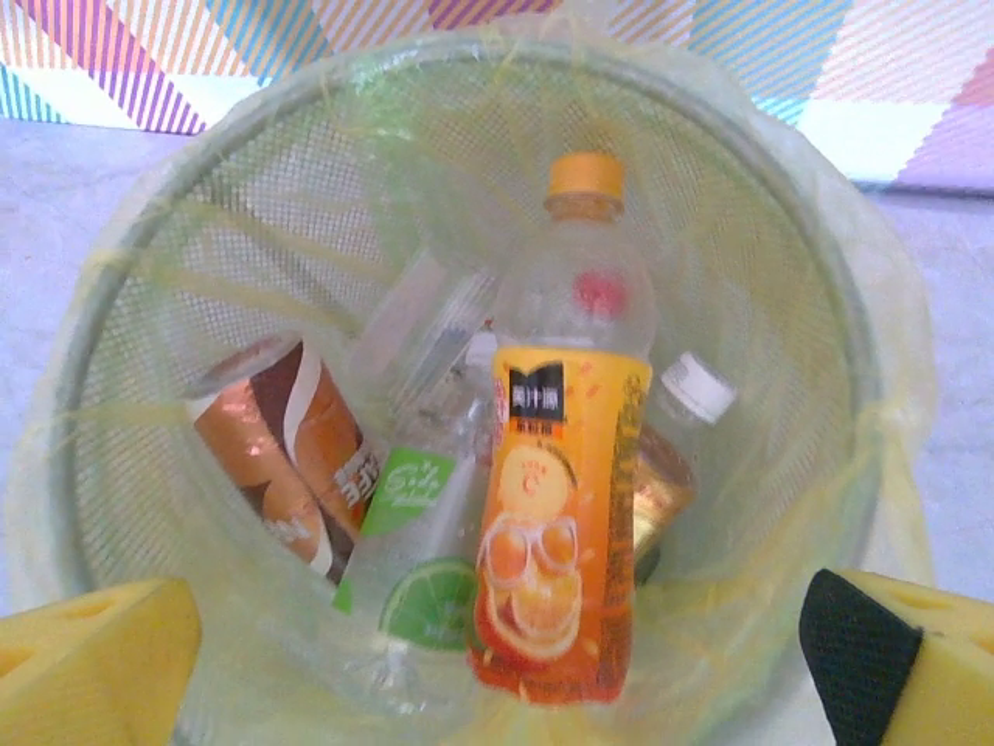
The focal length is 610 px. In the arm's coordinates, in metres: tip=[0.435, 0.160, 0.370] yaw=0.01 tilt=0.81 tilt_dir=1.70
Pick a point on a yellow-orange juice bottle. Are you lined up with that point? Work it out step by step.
Yellow-orange juice bottle: at (575, 306)
Spot straight below the gripper: (542, 599)
Gap right in the picture ≈ 0.016 m
Gap up in the picture ≈ 0.100 m
Picture right, in the arm's axes = (cos(yaw), sin(yaw)) = (cos(0.01), sin(0.01)) = (1.000, 0.010)
Picture up, in the arm's axes = (-sin(yaw), cos(yaw)) = (-0.010, 1.000)
Move = gap right × picture right + gap up × picture up = 0.016 × (1.000, 0.010) + 0.100 × (-0.010, 1.000) = (0.015, 0.100) m
Target = tip + move = (0.435, 0.160) + (0.015, 0.100) = (0.450, 0.260) m
Length of the move = √(0.015² + 0.100²) = 0.101 m
Lined up (within 0.02 m)? 0.101 ≥ 0.02, so no
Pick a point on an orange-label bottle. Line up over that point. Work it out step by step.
Orange-label bottle: at (550, 644)
Spot straight below the gripper: (542, 599)
Gap right in the picture ≈ 0.002 m
Gap up in the picture ≈ -0.015 m
Picture right, in the arm's axes = (cos(yaw), sin(yaw)) = (cos(0.01), sin(0.01)) = (1.000, 0.010)
Picture up, in the arm's axes = (-sin(yaw), cos(yaw)) = (-0.010, 1.000)
Move = gap right × picture right + gap up × picture up = 0.002 × (1.000, 0.010) + (-0.015) × (-0.010, 1.000) = (0.002, -0.015) m
Target = tip + move = (0.435, 0.160) + (0.002, -0.015) = (0.437, 0.145) m
Length of the move = √(0.002² + (-0.015)²) = 0.015 m
Lined up already (within 0.02 m)? 0.015 < 0.02, so yes
